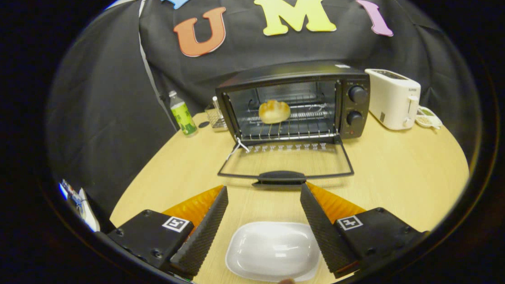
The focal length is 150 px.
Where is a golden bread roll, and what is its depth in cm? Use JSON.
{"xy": [275, 110], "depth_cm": 32.8}
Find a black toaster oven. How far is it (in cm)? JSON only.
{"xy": [285, 85], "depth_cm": 26.7}
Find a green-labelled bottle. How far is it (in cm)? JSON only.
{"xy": [180, 110], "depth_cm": 46.2}
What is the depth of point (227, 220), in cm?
21.7
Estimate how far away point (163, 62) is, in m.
0.595
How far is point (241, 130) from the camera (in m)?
0.383
